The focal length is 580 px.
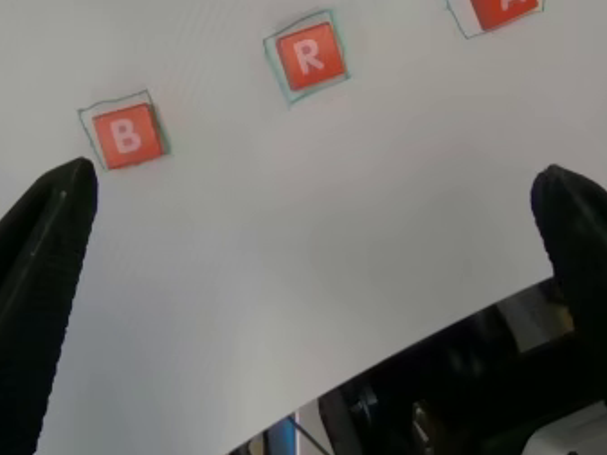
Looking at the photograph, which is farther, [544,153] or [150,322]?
[544,153]

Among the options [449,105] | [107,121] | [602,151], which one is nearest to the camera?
[107,121]

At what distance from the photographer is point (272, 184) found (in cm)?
33.5

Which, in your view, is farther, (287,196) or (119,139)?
(287,196)

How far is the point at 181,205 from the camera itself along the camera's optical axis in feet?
1.073

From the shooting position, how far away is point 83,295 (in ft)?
1.066

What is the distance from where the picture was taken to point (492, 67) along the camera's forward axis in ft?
1.147

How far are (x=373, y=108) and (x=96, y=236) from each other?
0.574 ft

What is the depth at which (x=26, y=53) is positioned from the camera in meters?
0.297

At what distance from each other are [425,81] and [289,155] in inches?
3.61

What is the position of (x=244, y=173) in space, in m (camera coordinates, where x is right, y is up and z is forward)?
(-0.034, 0.031, 0.331)

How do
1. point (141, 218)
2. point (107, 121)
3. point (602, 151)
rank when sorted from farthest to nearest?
1. point (602, 151)
2. point (141, 218)
3. point (107, 121)

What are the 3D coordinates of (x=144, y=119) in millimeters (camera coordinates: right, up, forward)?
(-84, 57, 301)

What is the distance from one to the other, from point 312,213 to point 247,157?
50 millimetres

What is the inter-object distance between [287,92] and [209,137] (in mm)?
51

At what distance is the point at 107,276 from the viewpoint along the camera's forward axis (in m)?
0.325

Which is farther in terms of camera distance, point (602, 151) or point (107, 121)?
point (602, 151)

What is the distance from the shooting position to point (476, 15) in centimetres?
34.1

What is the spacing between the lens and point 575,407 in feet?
1.322

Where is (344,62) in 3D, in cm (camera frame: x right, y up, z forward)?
(2.3, 9.4, 32.9)

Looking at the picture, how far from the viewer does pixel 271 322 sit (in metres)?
0.349

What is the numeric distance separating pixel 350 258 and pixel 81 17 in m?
0.203

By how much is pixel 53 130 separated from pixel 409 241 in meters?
0.215
